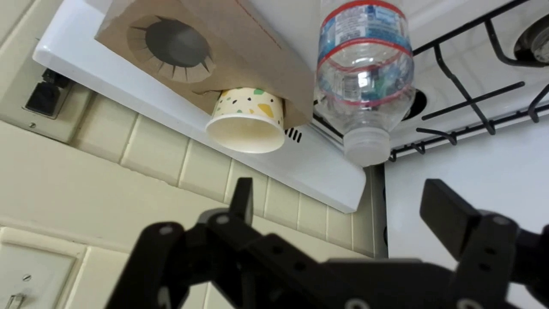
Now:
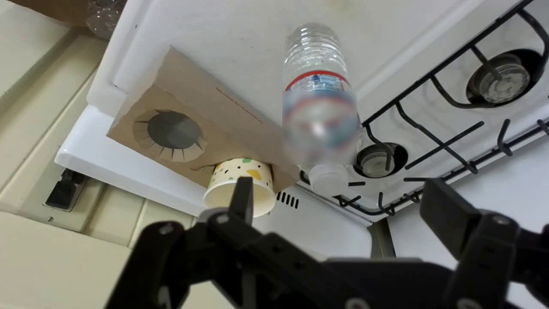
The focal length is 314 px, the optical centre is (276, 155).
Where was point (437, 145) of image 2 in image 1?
[464, 99]
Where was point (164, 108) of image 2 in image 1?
[168, 16]
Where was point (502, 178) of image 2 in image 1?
[516, 142]
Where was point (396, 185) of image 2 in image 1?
[405, 131]
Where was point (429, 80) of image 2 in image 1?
[481, 25]
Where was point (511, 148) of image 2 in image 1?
[538, 114]
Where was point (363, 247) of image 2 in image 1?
[355, 189]
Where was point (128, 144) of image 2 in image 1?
[122, 54]
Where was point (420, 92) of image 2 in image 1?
[465, 36]
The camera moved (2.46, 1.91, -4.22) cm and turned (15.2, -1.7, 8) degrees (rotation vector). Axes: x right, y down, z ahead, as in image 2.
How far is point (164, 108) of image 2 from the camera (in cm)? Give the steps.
Match in image 1: (168, 16)
Lens distortion: small
Without the rotation = (168, 16) rotated by (-15.2, 1.7, -8) degrees = (174, 122)
Shift in y = 122 - 108 = 14 px
Pixels from centre = 122 - 155 = -33 px
Depth = (focal length · move down - pixels from centre · move ahead) / shift = (314 · 1.91 - (-33) · (-4.22)) / 14 = (599.74 - 139.26) / 14 = 460.48 / 14 = 32.9 cm
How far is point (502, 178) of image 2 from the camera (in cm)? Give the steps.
Match in image 1: (516, 142)
Lens distortion: small
Without the rotation = (516, 142) rotated by (-15.2, 1.7, -8) degrees = (535, 191)
Shift in x = 535 - 502 = 33 px
Pixels from centre = 535 - 276 = 259 px
Depth = (focal length · move right - pixels from centre · move ahead) / shift = (314 · 2.46 - 259 · (-4.22)) / 33 = (772.44 - (-1092.98)) / 33 = 1865.42 / 33 = 56.5 cm
